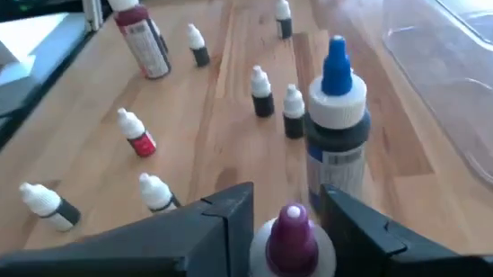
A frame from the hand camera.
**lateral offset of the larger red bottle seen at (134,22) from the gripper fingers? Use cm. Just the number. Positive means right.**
-14.3

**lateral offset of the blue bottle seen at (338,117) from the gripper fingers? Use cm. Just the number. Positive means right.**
2.5

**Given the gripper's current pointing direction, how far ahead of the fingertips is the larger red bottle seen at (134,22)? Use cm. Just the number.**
22.9

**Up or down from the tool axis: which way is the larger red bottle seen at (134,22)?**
up

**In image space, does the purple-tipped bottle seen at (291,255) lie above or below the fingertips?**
below

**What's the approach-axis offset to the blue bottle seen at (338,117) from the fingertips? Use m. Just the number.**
0.036

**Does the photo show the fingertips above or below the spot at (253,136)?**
below

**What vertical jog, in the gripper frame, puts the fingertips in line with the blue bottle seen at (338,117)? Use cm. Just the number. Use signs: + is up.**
2.1

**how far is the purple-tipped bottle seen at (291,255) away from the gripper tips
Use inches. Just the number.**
1.4

